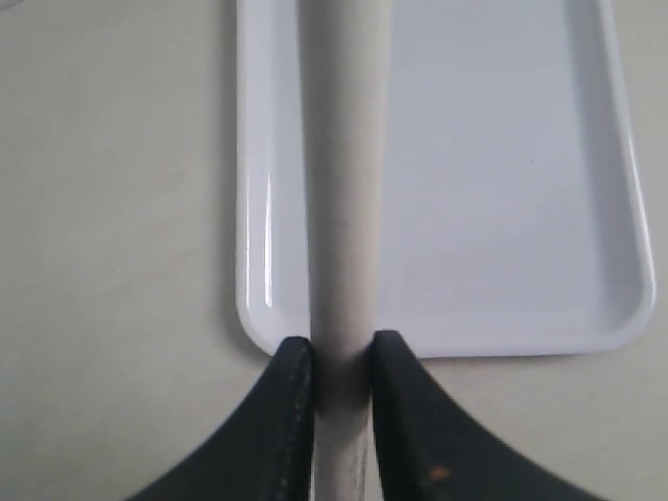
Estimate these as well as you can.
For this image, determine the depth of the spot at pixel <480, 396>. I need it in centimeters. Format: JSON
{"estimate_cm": 24.3}
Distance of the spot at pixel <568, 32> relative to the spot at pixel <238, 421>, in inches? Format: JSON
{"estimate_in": 10.6}
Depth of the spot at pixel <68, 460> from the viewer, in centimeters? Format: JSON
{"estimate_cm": 26.6}
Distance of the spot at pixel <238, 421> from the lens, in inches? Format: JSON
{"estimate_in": 3.2}
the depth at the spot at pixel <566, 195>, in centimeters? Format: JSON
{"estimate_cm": 25.6}
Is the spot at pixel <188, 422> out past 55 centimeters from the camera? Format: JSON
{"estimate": false}
